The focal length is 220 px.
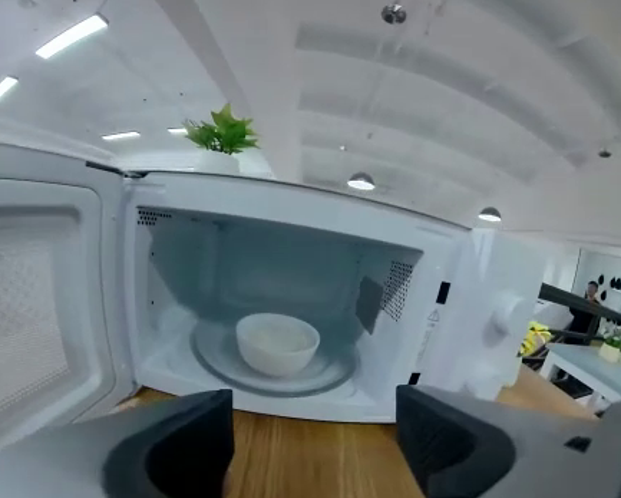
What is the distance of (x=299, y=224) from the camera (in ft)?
0.61

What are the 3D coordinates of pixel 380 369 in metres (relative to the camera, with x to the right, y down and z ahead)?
(0.082, 0.138, 0.218)

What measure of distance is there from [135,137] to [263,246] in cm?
538.5

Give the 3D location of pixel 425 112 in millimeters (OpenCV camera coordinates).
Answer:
(1916, -2406, 3263)

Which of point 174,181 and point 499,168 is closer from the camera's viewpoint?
point 174,181

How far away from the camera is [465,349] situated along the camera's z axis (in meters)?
0.17

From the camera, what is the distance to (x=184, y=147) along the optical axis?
391.9 cm

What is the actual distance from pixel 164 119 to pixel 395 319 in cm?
524.0

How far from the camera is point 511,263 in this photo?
161 millimetres

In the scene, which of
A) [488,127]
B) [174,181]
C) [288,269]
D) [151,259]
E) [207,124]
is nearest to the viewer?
[174,181]

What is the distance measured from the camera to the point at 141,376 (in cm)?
18.4

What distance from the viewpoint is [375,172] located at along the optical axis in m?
5.10

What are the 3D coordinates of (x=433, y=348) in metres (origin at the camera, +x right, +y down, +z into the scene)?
(0.131, 0.100, 0.192)

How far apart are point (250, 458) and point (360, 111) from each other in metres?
4.54

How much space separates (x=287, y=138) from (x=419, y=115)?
231.2 centimetres

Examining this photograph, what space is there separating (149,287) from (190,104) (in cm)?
451.3

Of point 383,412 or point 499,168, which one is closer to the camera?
point 383,412

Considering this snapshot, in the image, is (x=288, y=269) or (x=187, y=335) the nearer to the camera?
(x=187, y=335)

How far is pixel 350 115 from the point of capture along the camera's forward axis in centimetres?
382.3

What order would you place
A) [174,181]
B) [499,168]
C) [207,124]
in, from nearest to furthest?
1. [174,181]
2. [207,124]
3. [499,168]

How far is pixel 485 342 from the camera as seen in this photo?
0.535 ft

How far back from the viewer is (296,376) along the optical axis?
226mm

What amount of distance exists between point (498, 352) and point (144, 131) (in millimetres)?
5670
